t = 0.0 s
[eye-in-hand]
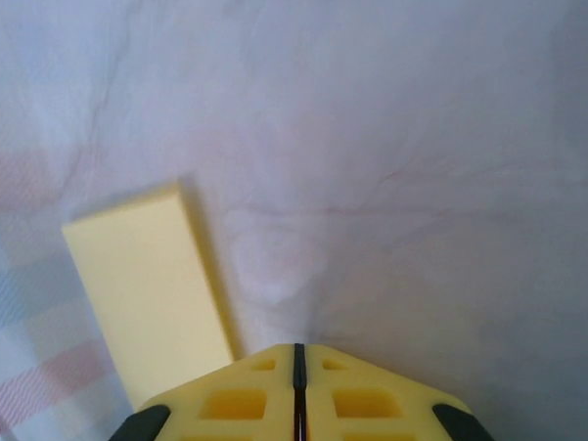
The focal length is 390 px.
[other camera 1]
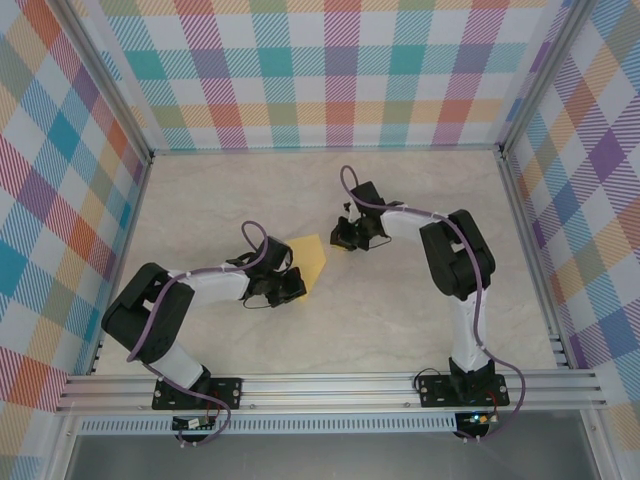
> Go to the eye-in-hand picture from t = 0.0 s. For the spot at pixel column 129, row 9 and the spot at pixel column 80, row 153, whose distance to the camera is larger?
Between the spot at pixel column 129, row 9 and the spot at pixel column 80, row 153, the more distant from the lens is the spot at pixel column 80, row 153.
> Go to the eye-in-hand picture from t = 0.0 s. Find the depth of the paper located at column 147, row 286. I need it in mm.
The photo places the paper located at column 147, row 286 at a depth of 138 millimeters.
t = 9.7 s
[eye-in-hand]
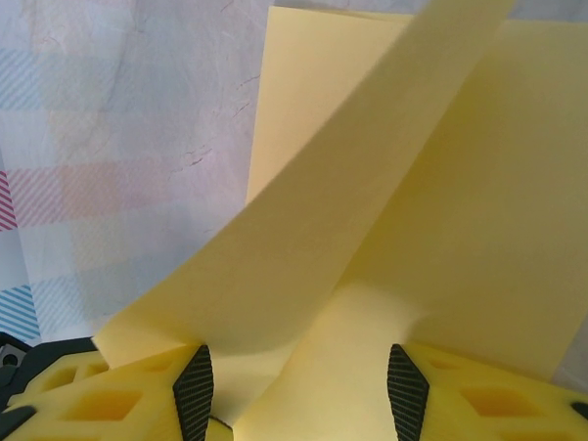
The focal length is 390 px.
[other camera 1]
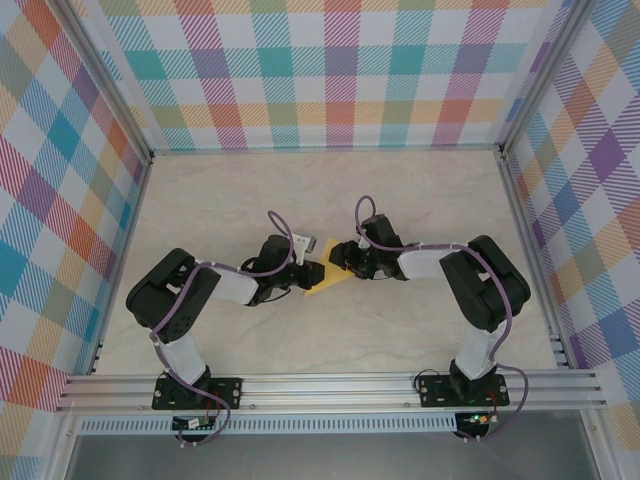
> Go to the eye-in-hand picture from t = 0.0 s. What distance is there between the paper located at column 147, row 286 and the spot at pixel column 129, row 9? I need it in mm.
The vector from the paper located at column 147, row 286 to the spot at pixel column 129, row 9 has a length of 89 millimeters.
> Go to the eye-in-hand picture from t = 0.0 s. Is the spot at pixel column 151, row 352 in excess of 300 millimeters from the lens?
nope
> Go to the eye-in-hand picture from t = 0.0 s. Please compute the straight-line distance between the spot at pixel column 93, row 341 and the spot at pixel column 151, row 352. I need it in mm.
The spot at pixel column 93, row 341 and the spot at pixel column 151, row 352 sit about 63 millimeters from each other.
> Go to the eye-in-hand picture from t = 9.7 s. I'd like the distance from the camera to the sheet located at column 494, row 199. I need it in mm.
The camera sees the sheet located at column 494, row 199 at a depth of 73 millimeters.
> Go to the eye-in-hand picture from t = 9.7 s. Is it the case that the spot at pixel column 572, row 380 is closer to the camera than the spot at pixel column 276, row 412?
yep
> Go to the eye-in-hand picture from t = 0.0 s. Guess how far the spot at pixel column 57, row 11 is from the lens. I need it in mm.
The z-distance from the camera to the spot at pixel column 57, row 11 is 128 millimeters.
